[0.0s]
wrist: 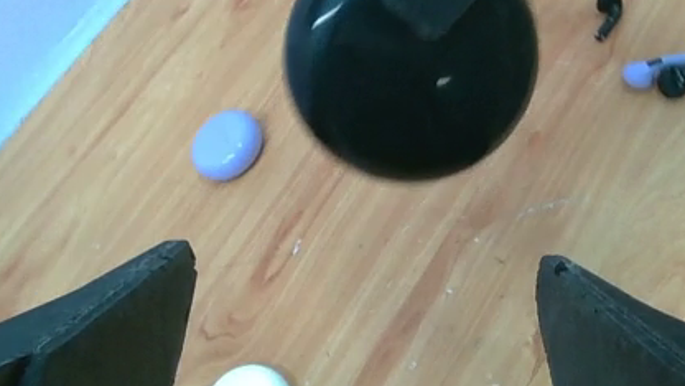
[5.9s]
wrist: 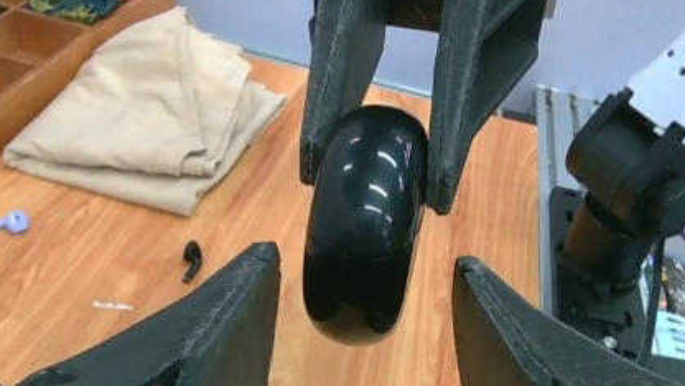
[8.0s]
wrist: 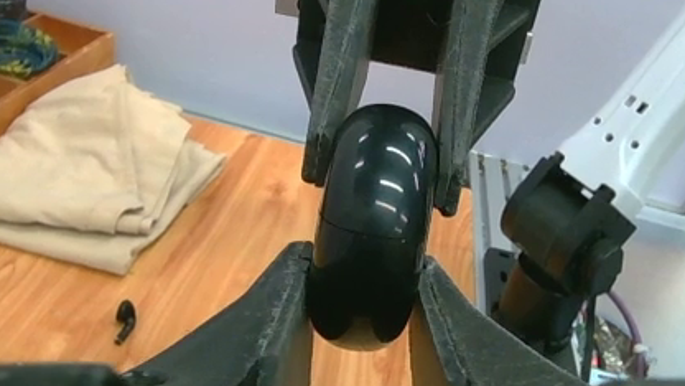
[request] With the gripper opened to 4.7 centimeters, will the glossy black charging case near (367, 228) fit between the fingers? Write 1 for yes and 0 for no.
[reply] 1
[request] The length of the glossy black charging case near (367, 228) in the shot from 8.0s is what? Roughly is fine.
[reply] 4 centimeters
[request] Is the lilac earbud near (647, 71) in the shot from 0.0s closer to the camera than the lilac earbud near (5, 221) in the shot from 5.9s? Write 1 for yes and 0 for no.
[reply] 1
